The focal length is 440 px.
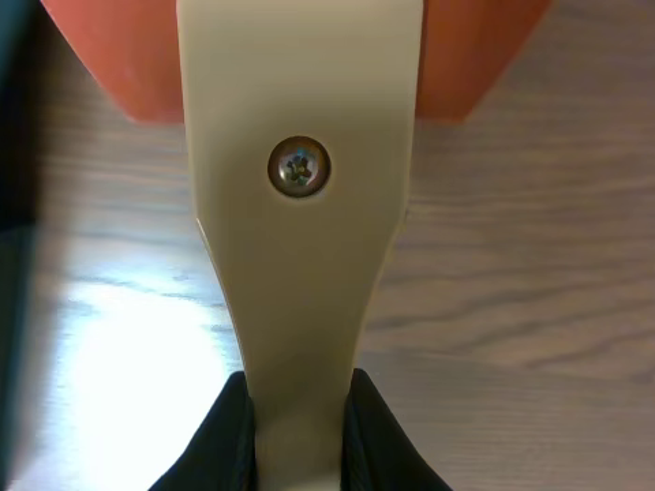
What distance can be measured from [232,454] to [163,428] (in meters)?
0.226

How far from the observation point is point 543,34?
0.226 m

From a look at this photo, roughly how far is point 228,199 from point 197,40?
0.023 m

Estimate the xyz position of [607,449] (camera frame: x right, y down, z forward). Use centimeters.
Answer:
(17.4, 12.8, 28.9)

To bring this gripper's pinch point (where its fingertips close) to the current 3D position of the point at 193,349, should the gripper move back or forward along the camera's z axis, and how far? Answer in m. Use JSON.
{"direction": "forward", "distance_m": 0.157}

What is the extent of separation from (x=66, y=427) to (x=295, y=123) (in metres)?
0.279

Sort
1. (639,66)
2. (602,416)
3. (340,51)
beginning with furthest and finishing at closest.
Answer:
(602,416)
(639,66)
(340,51)

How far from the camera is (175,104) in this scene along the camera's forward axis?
6.5 cm

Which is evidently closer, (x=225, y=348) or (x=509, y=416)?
(x=225, y=348)

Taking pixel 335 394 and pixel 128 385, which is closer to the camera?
pixel 335 394

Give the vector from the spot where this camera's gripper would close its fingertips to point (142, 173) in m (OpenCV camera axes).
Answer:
(-0.090, -0.072, 0.131)

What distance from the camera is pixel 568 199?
0.249 metres

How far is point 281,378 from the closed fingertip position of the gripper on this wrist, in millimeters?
18

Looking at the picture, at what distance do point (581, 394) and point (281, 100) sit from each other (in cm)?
29.0

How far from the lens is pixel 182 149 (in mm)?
225

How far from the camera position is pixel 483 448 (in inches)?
11.11

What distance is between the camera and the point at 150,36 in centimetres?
6.0

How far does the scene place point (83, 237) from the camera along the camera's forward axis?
23.1 centimetres

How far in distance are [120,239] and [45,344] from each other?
8.0cm

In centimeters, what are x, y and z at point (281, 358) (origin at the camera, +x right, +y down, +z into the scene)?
(-0.8, 2.0, 7.8)

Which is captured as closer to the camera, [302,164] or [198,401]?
[302,164]

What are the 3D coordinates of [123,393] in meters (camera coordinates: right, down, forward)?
(-0.122, 0.088, 0.255)

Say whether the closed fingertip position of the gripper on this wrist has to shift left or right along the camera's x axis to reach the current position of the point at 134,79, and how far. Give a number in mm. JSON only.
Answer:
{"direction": "left", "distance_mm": 21}

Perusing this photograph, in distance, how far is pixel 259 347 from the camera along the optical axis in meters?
0.077

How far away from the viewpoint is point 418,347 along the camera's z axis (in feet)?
0.860

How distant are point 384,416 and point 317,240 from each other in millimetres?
32

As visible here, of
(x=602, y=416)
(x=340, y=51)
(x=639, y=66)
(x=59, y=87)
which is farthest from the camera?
(x=602, y=416)
